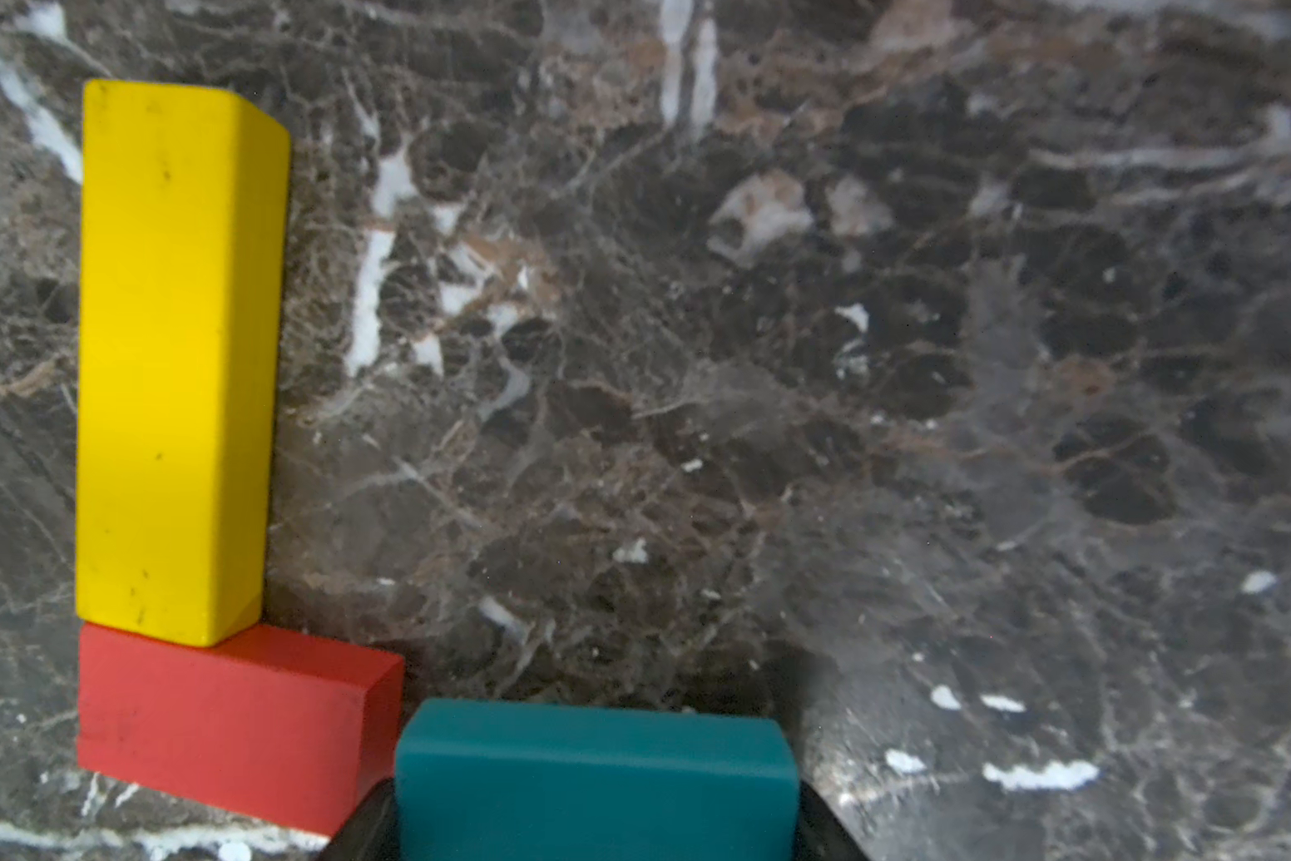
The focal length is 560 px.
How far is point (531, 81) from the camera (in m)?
0.098
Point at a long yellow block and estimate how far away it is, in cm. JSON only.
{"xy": [188, 158], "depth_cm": 9.4}
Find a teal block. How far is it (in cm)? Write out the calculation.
Pixel: (576, 816)
Edge pixels: (398, 806), (793, 834)
Size in the image = √((793 − 398)² + (834 − 806)²) = 396 px
Real size ≈ 5.9 cm
Distance = focal length × real size / size in the image = 560 × 5.9 / 396 = 8.3 cm
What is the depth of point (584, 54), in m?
0.096
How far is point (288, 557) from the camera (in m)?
0.116
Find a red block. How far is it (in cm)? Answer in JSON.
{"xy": [259, 723], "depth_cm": 10.3}
